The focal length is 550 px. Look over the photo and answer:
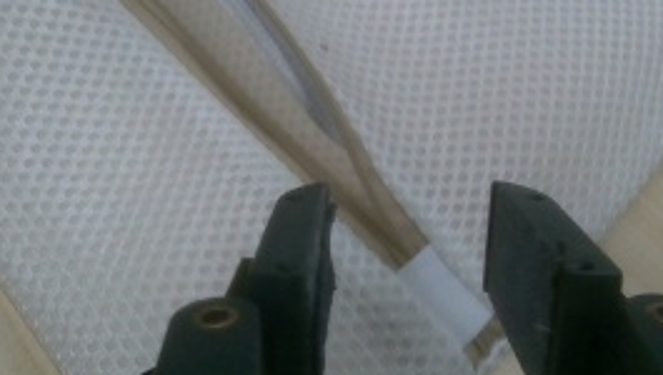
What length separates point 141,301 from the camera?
113 millimetres

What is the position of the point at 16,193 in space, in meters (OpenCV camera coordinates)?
(-0.070, 0.001, 0.125)

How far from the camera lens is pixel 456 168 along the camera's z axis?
0.496 feet

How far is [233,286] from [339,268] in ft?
0.153

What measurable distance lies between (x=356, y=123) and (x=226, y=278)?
0.057m

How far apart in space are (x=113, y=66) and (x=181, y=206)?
4.5 centimetres

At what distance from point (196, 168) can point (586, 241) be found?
0.088 m

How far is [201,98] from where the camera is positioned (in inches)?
5.59

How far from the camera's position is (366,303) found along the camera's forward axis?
0.115m

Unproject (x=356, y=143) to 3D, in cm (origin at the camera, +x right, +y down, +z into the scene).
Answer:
(0.7, -1.2, 14.6)

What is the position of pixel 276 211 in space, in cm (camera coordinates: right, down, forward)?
(-0.9, 0.4, 9.0)

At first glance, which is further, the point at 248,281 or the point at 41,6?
the point at 41,6

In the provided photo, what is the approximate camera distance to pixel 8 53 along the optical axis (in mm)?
139

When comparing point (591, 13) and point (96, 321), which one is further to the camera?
point (591, 13)

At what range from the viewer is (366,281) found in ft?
0.385

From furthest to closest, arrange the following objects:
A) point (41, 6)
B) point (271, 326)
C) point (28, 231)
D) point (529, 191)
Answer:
1. point (41, 6)
2. point (28, 231)
3. point (529, 191)
4. point (271, 326)

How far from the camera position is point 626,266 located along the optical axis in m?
0.154

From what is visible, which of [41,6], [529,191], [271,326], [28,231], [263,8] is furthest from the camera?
[263,8]

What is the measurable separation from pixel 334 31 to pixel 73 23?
0.071 meters

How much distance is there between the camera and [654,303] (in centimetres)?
6.7

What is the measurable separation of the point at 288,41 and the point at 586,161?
9.8 centimetres

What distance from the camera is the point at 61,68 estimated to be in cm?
13.9

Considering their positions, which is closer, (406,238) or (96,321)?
(96,321)
